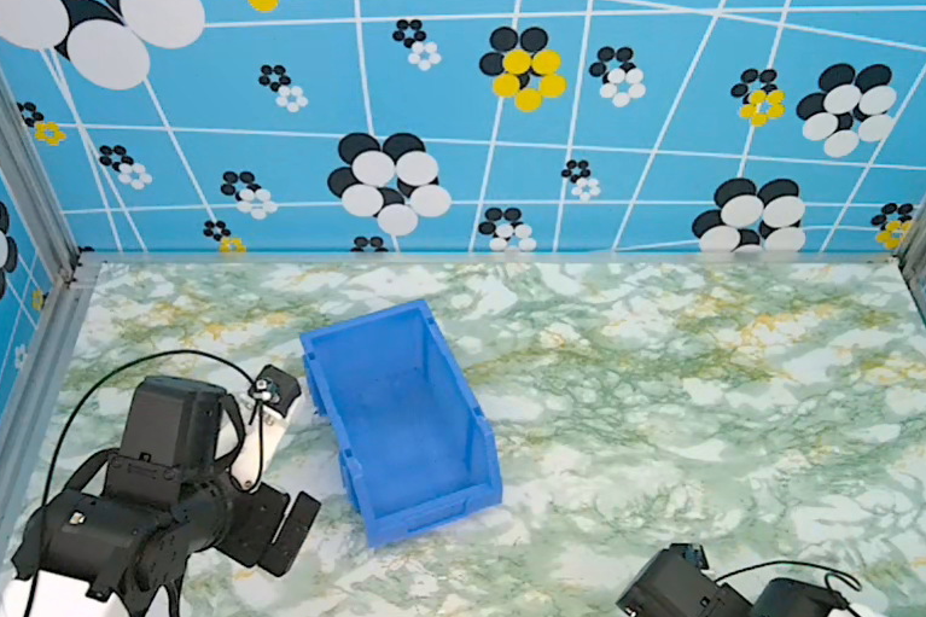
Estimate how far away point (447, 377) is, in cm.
96.8
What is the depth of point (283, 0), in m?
0.976
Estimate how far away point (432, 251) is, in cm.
123.4
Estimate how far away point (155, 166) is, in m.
1.153
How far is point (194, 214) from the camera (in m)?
1.219
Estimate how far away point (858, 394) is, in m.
1.080
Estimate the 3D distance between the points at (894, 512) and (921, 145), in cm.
46.8
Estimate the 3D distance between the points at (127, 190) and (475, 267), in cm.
47.7
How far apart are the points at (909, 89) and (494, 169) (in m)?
0.504
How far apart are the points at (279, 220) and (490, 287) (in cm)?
30.5
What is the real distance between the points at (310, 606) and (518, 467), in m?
0.278
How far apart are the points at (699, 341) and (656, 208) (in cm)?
19.8
